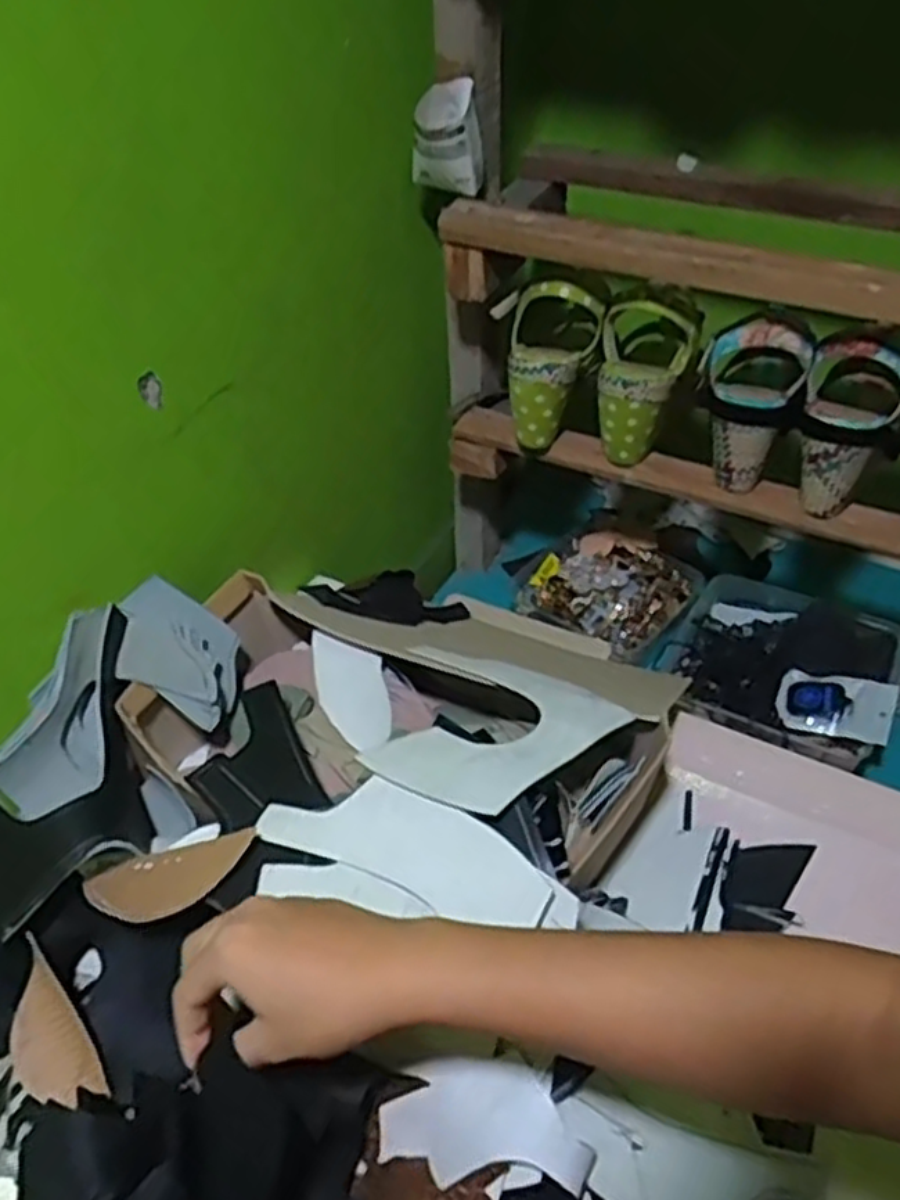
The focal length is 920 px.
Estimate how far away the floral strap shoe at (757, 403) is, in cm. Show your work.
Opposite edges: (792, 319), (720, 487)
Actual size across the view: about 15.1 cm
Size in the image = sqrt((792 - 720)^2 + (487 - 319)^2) = 183 px
Distance from the camera = focal length * actual size / size in the image = 920 * 15.1 / 183 = 75.9 cm
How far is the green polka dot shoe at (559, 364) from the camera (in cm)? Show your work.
Opposite edges: (568, 280), (532, 453)
Actual size across the view: about 15.4 cm
Size in the image = sqrt((568 - 532)^2 + (453 - 280)^2) = 177 px
Distance from the camera = focal length * actual size / size in the image = 920 * 15.4 / 177 = 80.0 cm
